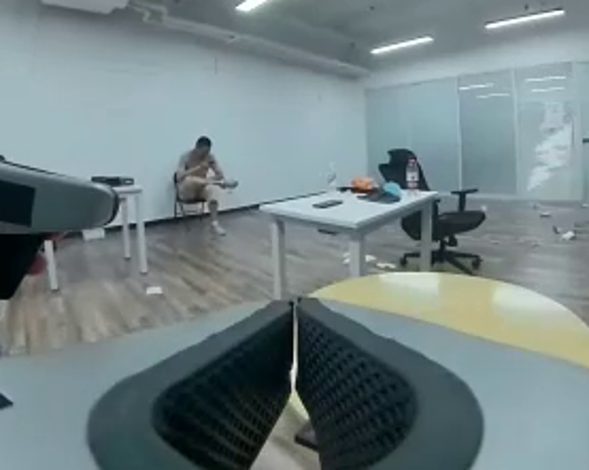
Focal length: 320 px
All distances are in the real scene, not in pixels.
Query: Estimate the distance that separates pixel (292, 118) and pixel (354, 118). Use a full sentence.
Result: The actual distance between pixel (292, 118) and pixel (354, 118) is close to 5.8 feet.
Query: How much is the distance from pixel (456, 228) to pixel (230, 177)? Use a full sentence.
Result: Taking depth into account, pixel (456, 228) and pixel (230, 177) are 11.9 feet apart.
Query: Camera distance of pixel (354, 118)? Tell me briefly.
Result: Measured from the camera, pixel (354, 118) is 21.9 feet away.
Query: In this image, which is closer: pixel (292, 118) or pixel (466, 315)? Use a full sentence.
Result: Of pixel (292, 118) and pixel (466, 315), the camera is closer to pixel (466, 315).
